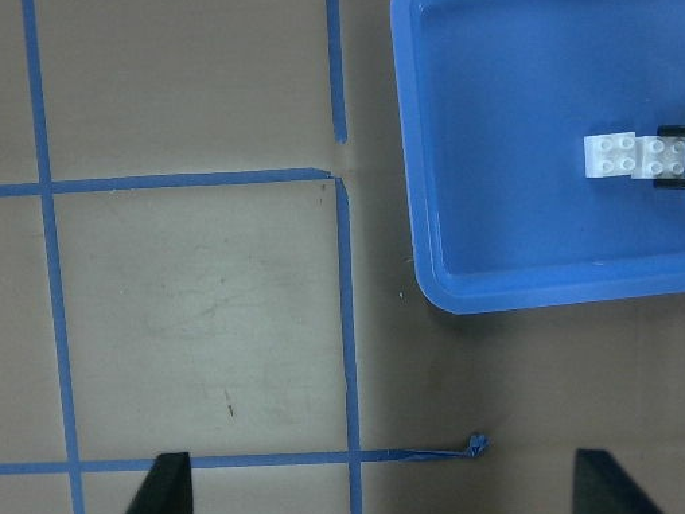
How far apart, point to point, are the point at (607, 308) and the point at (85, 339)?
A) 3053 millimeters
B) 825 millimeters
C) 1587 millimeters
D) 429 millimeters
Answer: D
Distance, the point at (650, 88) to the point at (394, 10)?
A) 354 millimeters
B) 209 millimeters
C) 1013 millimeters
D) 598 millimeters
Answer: B
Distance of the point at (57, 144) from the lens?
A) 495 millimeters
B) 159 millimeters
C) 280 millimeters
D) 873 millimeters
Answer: A
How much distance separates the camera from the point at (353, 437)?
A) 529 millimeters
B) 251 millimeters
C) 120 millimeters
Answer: A
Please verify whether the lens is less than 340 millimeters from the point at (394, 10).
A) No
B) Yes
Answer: A
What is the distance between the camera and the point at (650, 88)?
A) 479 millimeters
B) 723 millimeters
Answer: A
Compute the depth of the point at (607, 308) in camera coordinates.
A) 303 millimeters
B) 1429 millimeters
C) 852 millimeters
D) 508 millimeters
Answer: D
